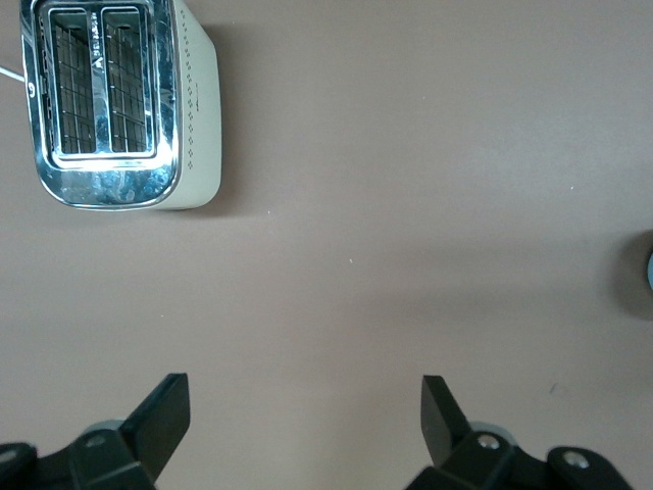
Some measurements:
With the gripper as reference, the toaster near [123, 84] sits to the left.
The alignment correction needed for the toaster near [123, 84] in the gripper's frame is 21 centimeters to the left and 22 centimeters up.
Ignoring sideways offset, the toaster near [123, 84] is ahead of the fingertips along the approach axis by 28 centimeters.
